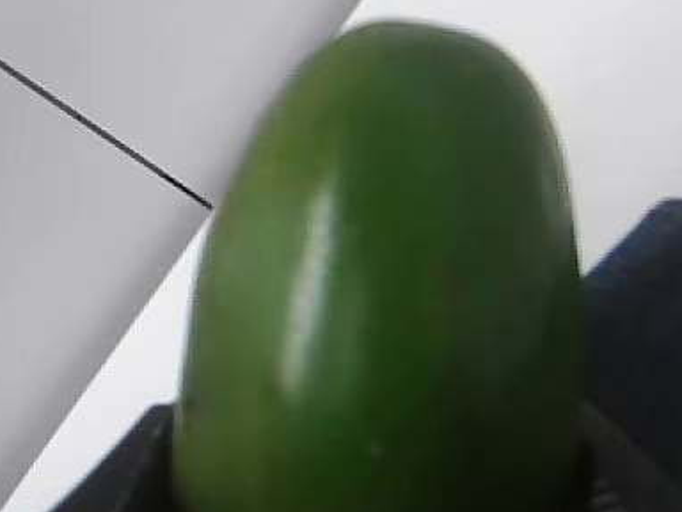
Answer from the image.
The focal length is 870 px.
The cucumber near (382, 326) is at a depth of 84 millimetres.
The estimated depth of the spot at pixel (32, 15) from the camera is 578 millimetres.
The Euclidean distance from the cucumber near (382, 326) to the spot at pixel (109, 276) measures 623 millimetres.
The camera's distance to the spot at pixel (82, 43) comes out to 599 millimetres.
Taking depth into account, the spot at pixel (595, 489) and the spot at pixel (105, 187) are 596 millimetres apart.
